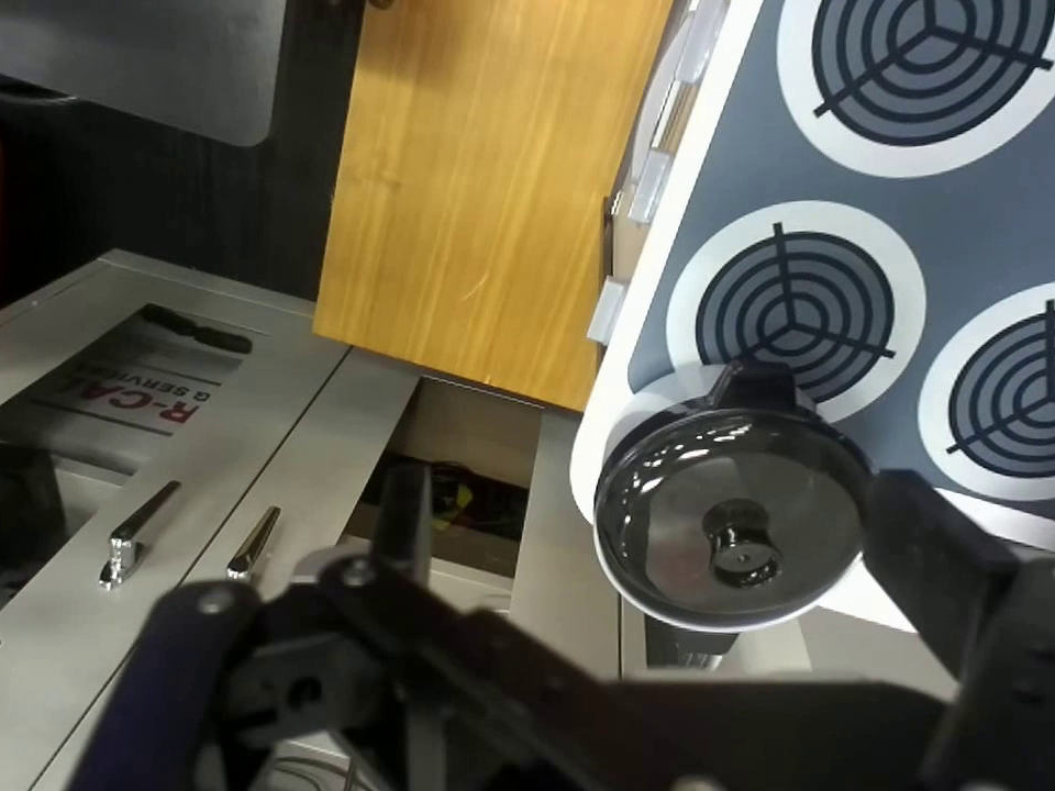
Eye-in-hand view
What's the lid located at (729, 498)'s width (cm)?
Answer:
12.0cm
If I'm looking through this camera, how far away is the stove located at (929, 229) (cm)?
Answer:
35.6cm
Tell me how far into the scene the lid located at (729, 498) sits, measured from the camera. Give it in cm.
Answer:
33.7cm
